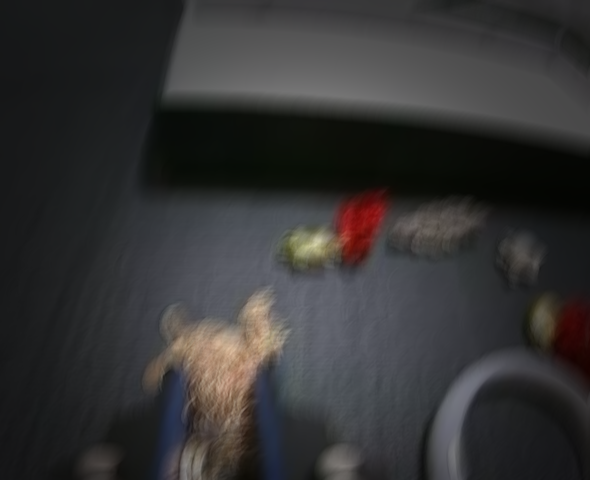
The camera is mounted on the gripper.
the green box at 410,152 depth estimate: 0.187m.
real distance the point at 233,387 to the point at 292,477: 0.051m.
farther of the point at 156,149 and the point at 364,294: The point at 156,149.
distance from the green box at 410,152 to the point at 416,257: 0.044m.
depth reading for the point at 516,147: 0.188m.
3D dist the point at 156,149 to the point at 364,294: 0.110m.
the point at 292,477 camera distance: 0.077m.
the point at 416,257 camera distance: 0.173m.
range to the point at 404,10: 0.339m.
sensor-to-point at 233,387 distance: 0.125m.
